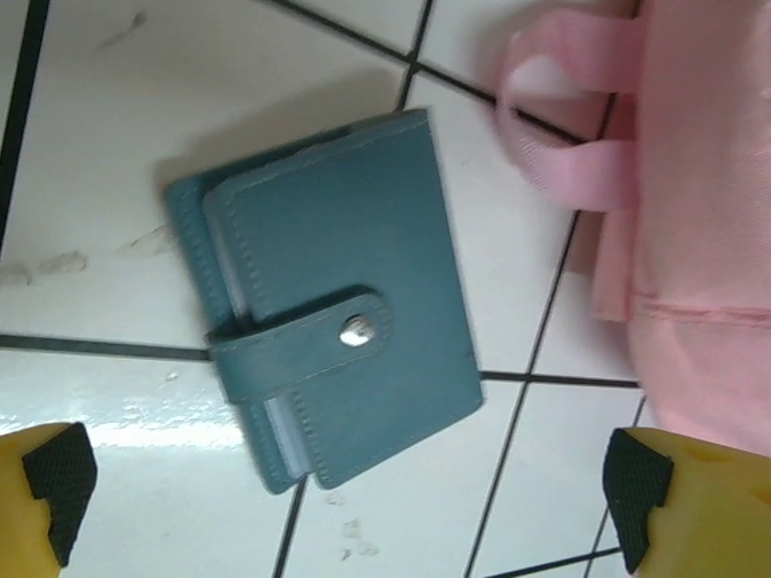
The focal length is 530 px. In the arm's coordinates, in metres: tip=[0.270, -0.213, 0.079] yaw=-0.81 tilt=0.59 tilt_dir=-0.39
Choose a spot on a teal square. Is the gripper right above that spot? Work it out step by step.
Teal square: pixel (329, 297)
Going straight down, the gripper lands at: (235, 347)
Offset right in the picture ≈ 0.027 m
Offset up in the picture ≈ 0.010 m
Picture right, in the arm's axes = (cos(yaw), sin(yaw)) = (cos(-0.81), sin(-0.81)) = (0.689, -0.724)
Picture up, in the arm's axes = (-sin(yaw), cos(yaw)) = (0.724, 0.689)
Move = offset right × picture right + offset up × picture up = 0.027 × (0.689, -0.724) + 0.010 × (0.724, 0.689) = (0.026, -0.013) m
Goal = tip + move = (0.270, -0.213) + (0.026, -0.013) = (0.296, -0.226) m
Length of the move = √(0.026² + (-0.013)²) = 0.029 m
Lined up (within 0.02 m)? 0.029 ≥ 0.02, so no
